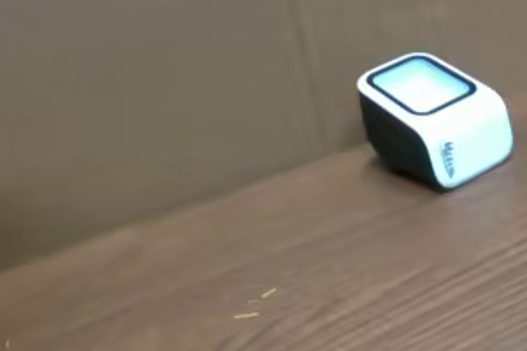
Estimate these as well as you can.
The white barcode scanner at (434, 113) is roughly 0.112 meters across.
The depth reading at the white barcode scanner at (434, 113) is 0.479 meters.
